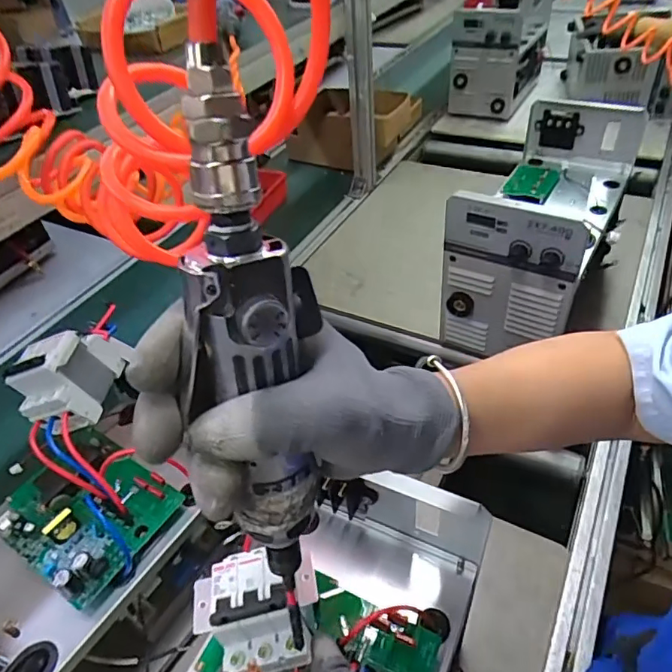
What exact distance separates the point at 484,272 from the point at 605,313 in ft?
1.16

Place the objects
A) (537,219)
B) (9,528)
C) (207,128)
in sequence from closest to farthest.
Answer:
(207,128)
(9,528)
(537,219)

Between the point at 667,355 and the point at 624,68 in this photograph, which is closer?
the point at 667,355

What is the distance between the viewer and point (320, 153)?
1.40 meters

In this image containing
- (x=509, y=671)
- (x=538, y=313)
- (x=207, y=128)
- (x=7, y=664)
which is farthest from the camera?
(x=538, y=313)

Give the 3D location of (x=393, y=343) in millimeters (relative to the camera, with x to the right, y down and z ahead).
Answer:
(103, 14, 935)

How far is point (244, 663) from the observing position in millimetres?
326

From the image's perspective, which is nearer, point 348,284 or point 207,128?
point 207,128

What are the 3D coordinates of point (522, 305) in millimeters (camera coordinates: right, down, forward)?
(260, -42, 725)

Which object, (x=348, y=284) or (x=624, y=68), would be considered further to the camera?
(x=624, y=68)

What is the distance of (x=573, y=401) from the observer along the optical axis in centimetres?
30.5

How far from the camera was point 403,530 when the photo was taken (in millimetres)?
454

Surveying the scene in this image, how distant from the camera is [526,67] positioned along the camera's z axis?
154.8 centimetres

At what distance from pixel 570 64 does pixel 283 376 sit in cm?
186.7

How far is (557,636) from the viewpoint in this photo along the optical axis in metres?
0.55

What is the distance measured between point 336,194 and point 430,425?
3.642ft

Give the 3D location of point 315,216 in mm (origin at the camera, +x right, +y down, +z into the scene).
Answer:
(-52, -300, 1312)

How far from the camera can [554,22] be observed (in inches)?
87.71

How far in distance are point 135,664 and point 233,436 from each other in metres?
0.45

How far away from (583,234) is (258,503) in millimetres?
552

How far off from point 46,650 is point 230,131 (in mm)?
456

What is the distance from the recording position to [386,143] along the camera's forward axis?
4.336 feet

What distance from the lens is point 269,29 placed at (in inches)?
9.13
